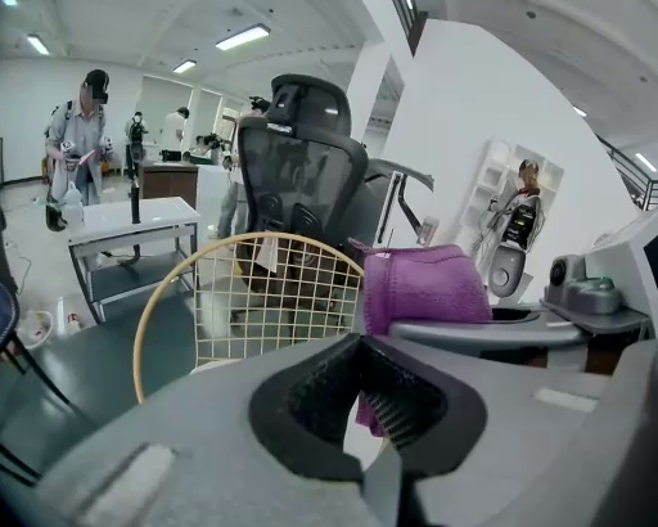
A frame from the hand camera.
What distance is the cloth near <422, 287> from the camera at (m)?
Roughly 0.112 m from the viewpoint.

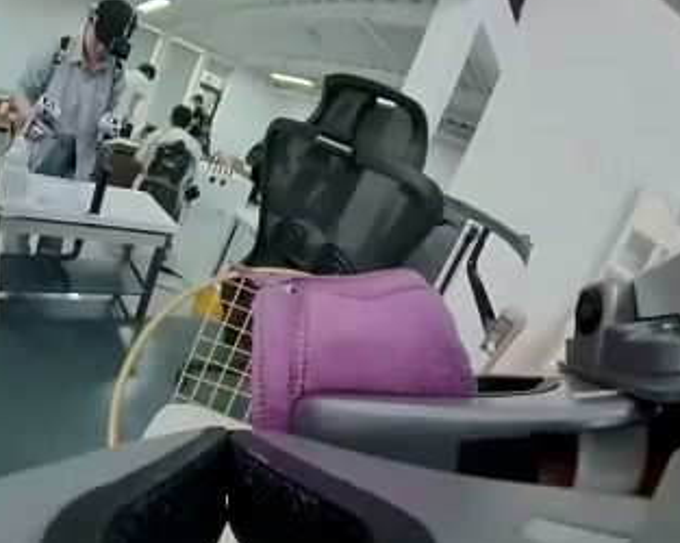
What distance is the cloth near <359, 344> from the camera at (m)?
Roughly 0.136 m from the viewpoint.

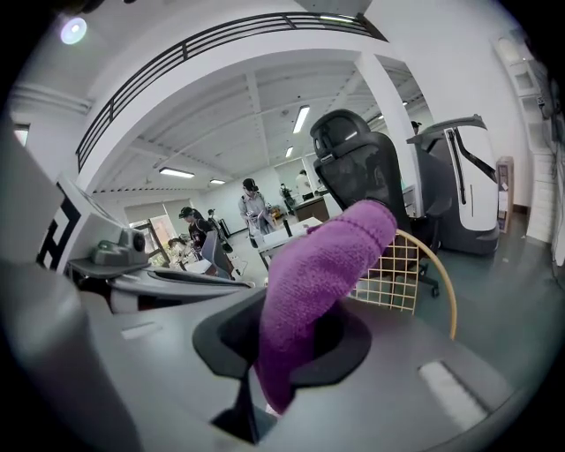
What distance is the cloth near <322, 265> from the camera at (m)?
Roughly 0.058 m from the viewpoint.

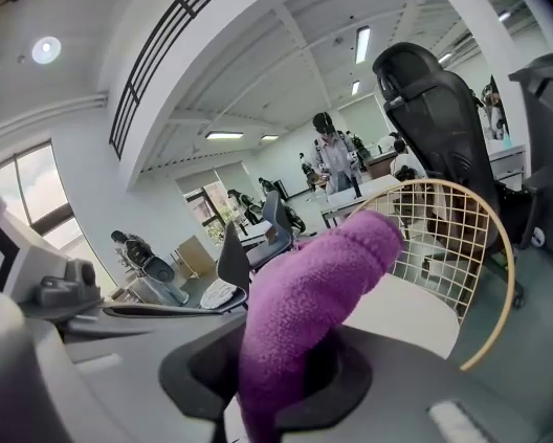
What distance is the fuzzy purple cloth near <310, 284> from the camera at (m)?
Roughly 0.062 m from the viewpoint.

